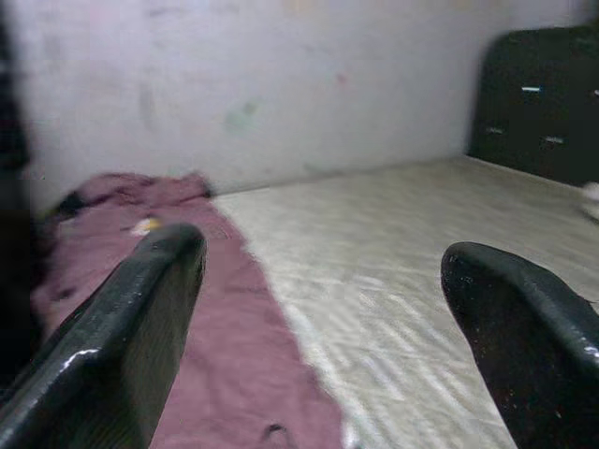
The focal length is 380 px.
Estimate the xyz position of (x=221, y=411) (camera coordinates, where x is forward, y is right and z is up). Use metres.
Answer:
(0.543, -0.116, -0.265)

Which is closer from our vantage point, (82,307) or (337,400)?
(82,307)

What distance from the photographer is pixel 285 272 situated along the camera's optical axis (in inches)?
35.66

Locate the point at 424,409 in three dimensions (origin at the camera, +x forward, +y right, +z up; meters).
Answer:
(0.567, 0.180, -0.274)

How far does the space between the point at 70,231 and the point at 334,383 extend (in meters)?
0.824

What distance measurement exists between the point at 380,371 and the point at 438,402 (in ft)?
0.324

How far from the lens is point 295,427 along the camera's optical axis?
50.6 centimetres

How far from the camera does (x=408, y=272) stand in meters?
0.899

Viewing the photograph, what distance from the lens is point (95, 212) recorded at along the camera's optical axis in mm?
1080

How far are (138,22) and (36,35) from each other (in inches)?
10.40

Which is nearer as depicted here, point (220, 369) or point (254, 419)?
point (254, 419)

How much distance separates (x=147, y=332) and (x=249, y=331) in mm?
656

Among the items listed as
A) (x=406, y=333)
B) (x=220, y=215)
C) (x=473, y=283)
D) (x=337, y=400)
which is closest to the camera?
(x=473, y=283)

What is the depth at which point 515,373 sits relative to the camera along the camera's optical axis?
2.88 inches

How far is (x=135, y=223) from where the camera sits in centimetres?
104.1

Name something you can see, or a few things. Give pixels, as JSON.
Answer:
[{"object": "marked white wall", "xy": [280, 84]}]

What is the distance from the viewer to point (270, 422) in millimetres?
516

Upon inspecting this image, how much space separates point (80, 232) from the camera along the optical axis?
3.293 feet
